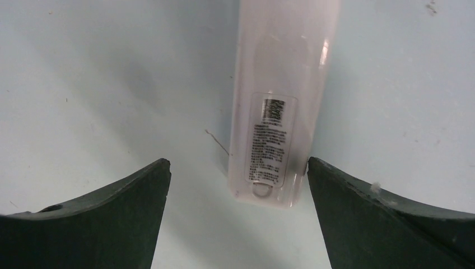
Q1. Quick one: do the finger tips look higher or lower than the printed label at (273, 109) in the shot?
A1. lower

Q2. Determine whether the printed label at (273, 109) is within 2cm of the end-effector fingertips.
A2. no

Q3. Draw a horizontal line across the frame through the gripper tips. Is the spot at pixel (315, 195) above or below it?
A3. below

